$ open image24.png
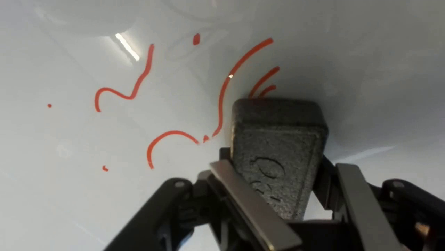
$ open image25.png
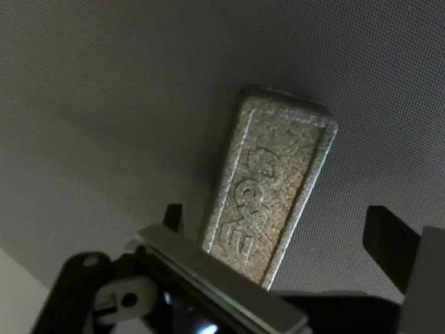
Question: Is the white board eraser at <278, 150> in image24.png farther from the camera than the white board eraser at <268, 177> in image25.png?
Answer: no

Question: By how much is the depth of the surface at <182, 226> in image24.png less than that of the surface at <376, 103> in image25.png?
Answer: 78 mm

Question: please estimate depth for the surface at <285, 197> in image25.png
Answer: 183 mm

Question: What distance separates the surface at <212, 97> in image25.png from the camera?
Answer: 190 mm

